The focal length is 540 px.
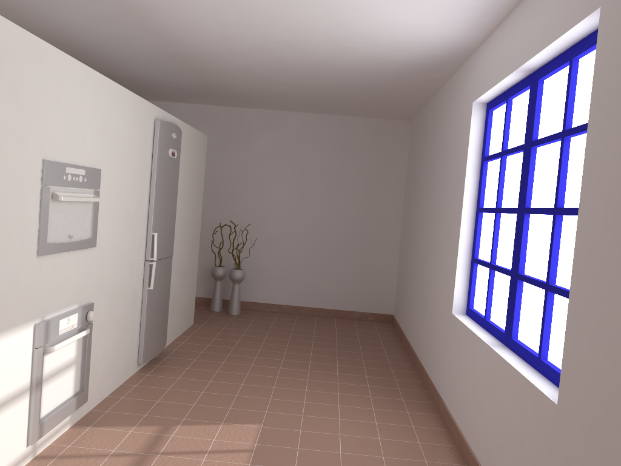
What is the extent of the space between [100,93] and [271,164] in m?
3.69

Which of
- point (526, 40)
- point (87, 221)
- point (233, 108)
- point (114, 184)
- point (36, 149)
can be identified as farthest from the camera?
point (233, 108)

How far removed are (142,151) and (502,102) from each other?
2420 mm

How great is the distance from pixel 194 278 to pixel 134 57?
2.23 m

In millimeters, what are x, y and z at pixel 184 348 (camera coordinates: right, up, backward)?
(-1126, -1029, -4790)

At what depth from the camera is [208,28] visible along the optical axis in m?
3.64

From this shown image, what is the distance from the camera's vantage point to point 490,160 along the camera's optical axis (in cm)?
346

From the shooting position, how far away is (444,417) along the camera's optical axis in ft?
11.8

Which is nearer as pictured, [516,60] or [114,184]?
[516,60]

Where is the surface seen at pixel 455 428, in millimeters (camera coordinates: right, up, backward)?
(888, -1196, -3300)

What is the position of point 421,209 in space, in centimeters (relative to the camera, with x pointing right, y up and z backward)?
(109, 23, -527)

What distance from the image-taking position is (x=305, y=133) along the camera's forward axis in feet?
21.8

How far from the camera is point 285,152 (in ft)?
21.8

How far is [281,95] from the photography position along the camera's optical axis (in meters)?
5.70

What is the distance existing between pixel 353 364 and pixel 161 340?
167cm

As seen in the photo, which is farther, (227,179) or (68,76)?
(227,179)

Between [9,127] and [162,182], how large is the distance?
1.89 meters

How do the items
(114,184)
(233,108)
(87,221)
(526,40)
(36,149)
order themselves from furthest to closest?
1. (233,108)
2. (114,184)
3. (87,221)
4. (526,40)
5. (36,149)

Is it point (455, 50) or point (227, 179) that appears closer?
point (455, 50)

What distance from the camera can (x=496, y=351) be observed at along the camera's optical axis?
2.71 meters

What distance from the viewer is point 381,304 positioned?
6698mm

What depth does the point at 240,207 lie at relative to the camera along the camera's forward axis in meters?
6.71

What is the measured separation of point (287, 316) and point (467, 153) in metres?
3.55
